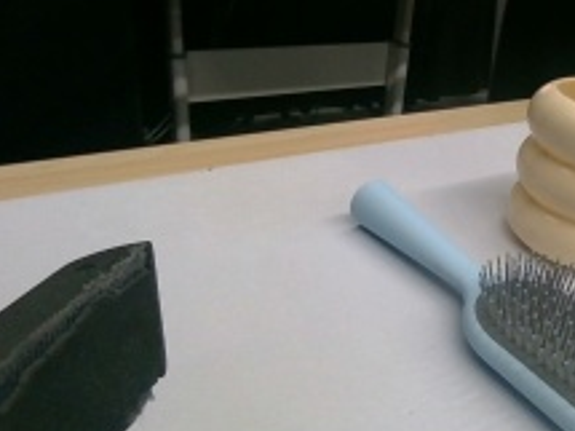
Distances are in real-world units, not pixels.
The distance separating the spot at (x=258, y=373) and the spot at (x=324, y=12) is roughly 1.78 m.
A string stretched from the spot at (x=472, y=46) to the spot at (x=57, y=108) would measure 1.52 m.
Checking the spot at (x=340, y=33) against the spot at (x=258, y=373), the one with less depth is the spot at (x=258, y=373).
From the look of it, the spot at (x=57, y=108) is 1.49 m from the camera.
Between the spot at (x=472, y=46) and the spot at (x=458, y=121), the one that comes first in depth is the spot at (x=458, y=121).
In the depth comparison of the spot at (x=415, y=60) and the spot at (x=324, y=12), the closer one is the spot at (x=324, y=12).
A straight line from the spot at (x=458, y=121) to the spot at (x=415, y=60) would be 1.70 m long.
